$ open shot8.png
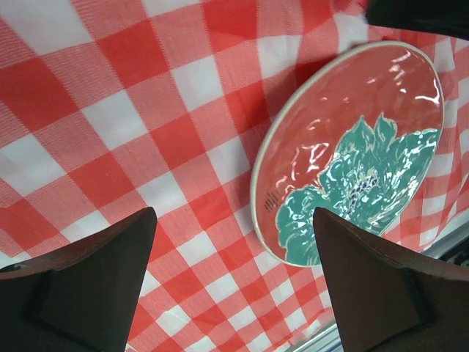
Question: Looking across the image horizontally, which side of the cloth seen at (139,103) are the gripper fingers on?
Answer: Right.

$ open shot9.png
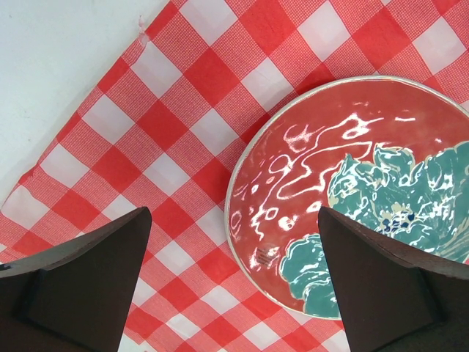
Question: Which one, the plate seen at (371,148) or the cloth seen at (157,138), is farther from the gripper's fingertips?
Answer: The plate.

